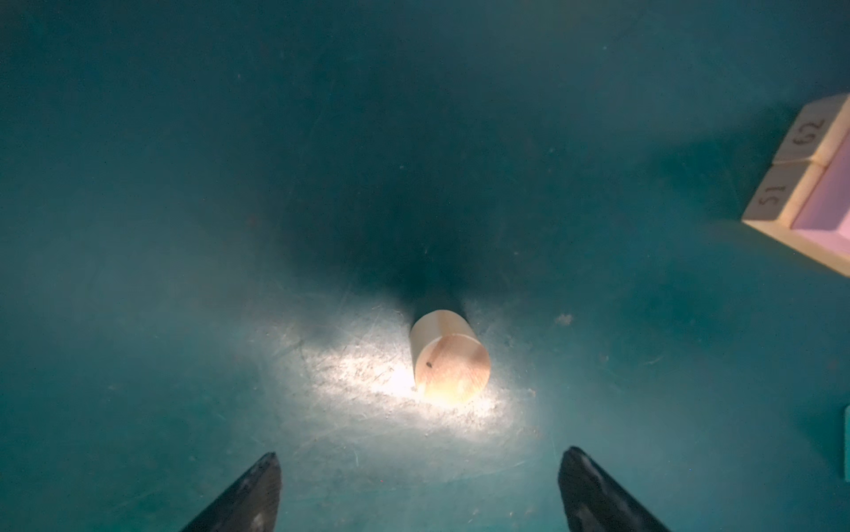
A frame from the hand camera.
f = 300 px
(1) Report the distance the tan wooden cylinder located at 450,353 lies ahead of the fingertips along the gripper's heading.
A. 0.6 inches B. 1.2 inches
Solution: B.
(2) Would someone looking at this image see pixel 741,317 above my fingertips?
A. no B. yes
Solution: B.
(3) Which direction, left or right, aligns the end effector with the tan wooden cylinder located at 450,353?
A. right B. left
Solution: A.
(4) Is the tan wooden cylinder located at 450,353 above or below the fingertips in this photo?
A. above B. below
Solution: A.
